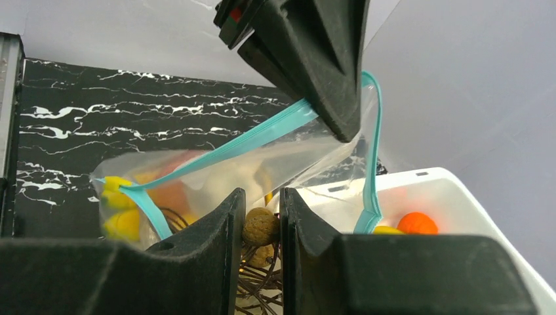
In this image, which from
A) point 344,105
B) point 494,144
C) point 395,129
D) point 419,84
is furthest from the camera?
point 395,129

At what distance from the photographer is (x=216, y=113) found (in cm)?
56.7

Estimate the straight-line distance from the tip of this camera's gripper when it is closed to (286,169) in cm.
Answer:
2.7

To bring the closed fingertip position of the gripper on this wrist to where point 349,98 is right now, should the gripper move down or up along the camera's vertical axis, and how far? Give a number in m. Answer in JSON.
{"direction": "up", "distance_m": 0.050}

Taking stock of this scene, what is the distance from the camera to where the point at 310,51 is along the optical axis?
0.13 meters

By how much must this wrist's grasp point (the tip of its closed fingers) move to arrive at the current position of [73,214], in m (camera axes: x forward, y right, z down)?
(0.191, -0.240, 0.049)

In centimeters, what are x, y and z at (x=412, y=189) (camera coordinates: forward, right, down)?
(47.9, 22.6, 5.0)

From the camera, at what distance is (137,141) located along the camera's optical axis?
0.45m

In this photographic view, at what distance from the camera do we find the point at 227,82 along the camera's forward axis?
2.126 ft

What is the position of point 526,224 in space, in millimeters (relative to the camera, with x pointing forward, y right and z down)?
(520, 460, 118)

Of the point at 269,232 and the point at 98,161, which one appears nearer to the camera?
the point at 269,232

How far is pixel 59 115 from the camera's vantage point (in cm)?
41.5

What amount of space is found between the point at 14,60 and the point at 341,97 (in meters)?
0.55

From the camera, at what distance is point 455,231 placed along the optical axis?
1.713ft

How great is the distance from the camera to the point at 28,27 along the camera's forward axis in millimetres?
460

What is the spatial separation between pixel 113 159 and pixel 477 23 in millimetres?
714

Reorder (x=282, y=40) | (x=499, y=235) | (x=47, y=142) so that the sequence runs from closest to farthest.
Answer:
(x=282, y=40), (x=47, y=142), (x=499, y=235)

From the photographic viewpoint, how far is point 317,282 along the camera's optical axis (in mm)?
50

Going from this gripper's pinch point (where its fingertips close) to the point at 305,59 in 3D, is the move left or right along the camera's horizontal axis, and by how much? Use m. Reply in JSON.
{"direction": "right", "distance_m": 0.021}

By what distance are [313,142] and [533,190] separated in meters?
0.57

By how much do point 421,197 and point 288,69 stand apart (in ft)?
1.60

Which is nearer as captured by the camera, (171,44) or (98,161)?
(98,161)

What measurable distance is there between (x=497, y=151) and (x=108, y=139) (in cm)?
69.9

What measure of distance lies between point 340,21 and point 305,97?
4.1 centimetres

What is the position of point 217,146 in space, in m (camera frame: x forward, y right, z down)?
(0.514, -0.110, -0.026)

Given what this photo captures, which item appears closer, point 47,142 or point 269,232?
point 269,232

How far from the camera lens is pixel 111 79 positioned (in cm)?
50.2
